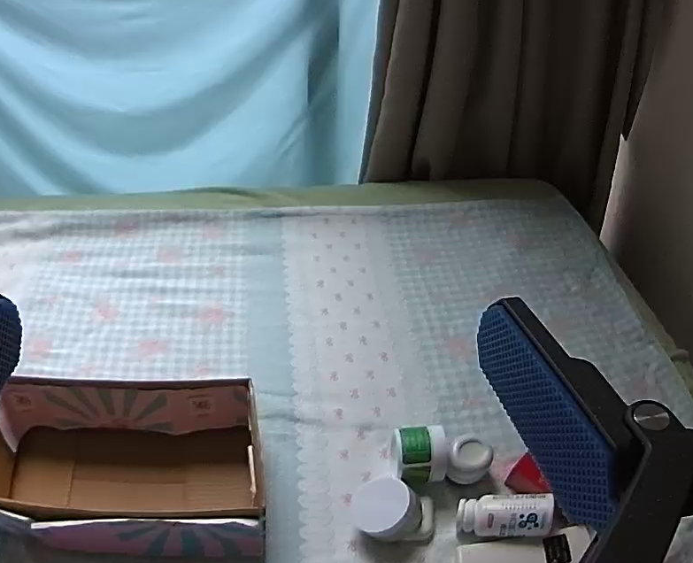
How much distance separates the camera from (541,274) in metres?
0.950

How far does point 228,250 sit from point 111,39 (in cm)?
57.7

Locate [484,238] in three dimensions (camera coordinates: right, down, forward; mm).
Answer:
(266, -74, 1031)

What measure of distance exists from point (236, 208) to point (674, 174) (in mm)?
891

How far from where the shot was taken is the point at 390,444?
692 mm

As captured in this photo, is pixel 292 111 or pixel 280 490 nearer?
pixel 280 490

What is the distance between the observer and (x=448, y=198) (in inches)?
44.50

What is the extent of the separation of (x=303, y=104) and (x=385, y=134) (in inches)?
9.99

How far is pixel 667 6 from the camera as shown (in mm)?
849

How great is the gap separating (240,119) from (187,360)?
2.204 ft

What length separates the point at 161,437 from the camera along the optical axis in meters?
0.672

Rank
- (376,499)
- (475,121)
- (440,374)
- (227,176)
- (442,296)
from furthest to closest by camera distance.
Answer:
(227,176) > (475,121) > (442,296) > (440,374) > (376,499)

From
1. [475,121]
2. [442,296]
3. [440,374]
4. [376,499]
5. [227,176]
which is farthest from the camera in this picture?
[227,176]

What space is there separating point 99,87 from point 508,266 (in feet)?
3.197

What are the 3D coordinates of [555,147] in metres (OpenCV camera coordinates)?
(0.478, -0.275, 1.145)

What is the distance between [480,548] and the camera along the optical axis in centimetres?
57.3

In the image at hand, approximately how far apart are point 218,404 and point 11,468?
0.963 ft

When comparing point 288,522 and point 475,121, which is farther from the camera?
point 475,121

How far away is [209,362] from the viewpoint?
0.782 meters

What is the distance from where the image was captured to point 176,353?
788mm

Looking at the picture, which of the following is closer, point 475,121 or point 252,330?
point 252,330

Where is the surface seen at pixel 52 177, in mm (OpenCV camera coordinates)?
(-746, -243, 1233)

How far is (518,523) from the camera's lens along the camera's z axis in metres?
0.557
